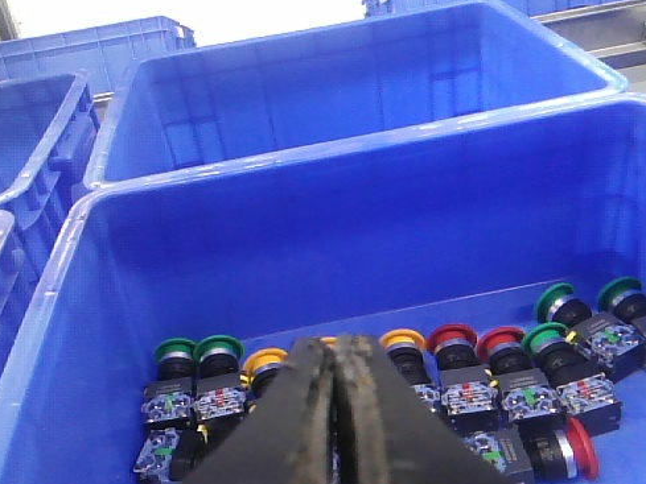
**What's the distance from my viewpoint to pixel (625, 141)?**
around 0.492 metres

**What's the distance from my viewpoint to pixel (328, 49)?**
around 0.746 metres

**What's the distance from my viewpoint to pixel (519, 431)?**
around 0.419 metres

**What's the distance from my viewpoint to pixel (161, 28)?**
around 1.396 metres

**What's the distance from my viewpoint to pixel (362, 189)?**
around 0.489 metres

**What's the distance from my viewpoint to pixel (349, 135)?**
around 0.800 metres

